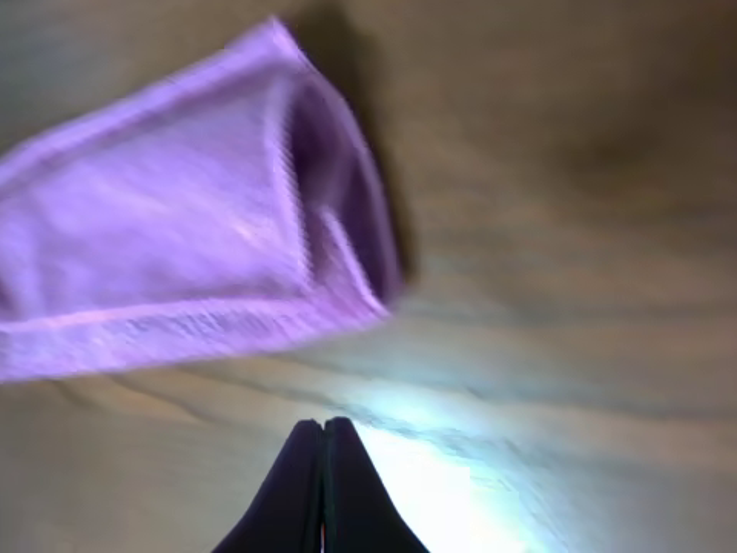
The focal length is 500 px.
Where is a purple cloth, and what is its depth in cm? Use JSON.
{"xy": [171, 235], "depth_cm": 20.3}
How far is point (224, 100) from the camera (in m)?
0.182
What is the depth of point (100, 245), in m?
0.233
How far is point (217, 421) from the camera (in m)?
0.220
